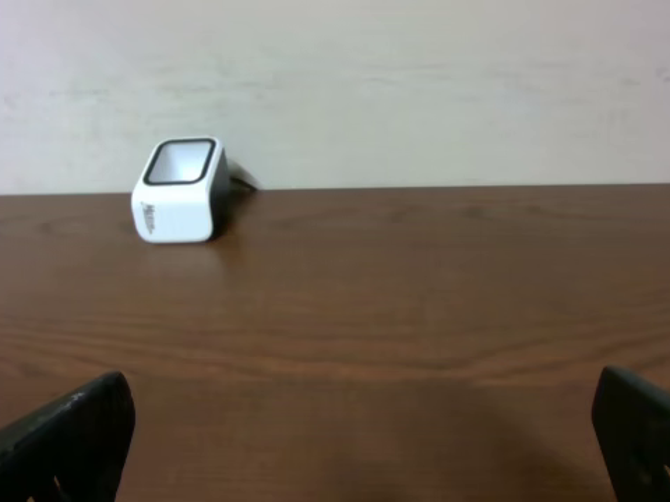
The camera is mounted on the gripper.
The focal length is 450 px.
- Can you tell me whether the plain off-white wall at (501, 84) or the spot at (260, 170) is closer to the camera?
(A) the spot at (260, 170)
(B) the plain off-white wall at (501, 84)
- B
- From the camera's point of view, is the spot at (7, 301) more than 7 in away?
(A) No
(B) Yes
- B
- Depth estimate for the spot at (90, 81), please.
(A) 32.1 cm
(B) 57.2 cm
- B
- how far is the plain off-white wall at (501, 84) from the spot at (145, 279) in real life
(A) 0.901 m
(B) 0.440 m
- B
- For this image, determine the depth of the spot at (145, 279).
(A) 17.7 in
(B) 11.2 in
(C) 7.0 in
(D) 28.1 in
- A
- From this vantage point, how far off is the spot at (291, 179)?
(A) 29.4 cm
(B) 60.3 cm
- B
